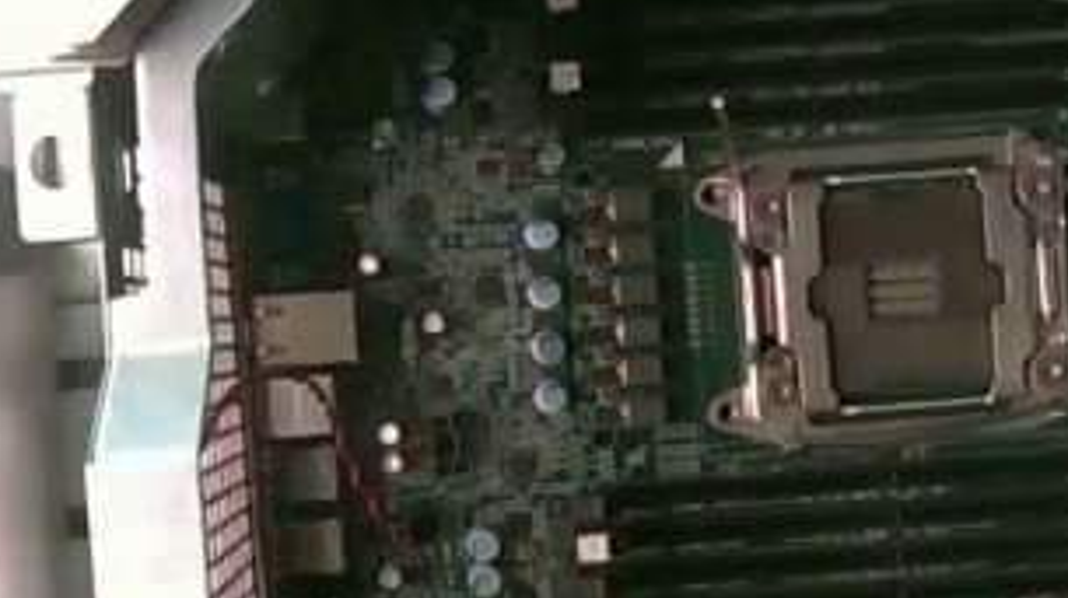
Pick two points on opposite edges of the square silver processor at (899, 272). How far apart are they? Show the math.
Physical size ~ 7.5 cm
Edge pixels: (891, 145), (911, 438)
Apparent size = sqrt((911 - 891)**2 + (438 - 145)**2) = 294 px
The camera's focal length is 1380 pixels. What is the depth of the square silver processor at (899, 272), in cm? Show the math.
Depth = focal length * physical size / apparent size = 1380 * 7.5 / 294 = 35.2 cm
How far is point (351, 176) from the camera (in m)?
0.35
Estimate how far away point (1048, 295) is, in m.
0.35
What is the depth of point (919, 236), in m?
0.35
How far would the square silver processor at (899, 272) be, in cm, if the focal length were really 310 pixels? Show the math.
Depth = focal length * physical size / apparent size = 310 * 7.5 / 294 = 7.9 cm
